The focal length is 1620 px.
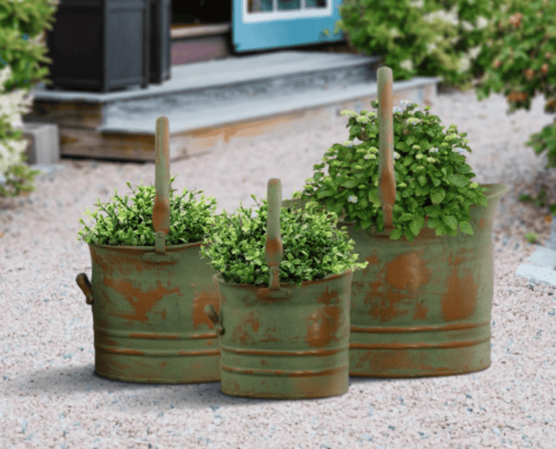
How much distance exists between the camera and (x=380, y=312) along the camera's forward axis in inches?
206

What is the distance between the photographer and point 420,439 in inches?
178

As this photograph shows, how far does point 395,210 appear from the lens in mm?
5100

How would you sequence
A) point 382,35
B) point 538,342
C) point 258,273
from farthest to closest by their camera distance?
point 382,35
point 538,342
point 258,273

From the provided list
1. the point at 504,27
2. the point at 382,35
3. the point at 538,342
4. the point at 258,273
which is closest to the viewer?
the point at 258,273

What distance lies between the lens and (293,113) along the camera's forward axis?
1372cm

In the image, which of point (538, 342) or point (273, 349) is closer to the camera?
point (273, 349)

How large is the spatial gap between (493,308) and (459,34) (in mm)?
10851

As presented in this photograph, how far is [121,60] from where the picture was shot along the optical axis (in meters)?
12.1

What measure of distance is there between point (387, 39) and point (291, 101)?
2228mm

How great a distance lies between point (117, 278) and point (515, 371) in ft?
4.78

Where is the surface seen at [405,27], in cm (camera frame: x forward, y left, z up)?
(1598, -126, 194)

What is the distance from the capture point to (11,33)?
1009 cm

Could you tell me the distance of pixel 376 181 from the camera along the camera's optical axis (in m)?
5.18

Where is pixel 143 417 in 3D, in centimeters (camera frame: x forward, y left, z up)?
(470, 39, -56)

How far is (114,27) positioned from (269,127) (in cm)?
194

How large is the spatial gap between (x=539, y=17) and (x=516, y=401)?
16.9 ft

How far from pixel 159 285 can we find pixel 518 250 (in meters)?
4.04

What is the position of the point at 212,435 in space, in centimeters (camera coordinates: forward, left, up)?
(447, 18, -58)

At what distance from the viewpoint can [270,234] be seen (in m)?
4.56

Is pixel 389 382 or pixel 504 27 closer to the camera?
pixel 389 382

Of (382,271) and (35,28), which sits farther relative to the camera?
(35,28)

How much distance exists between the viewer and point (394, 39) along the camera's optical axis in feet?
54.0
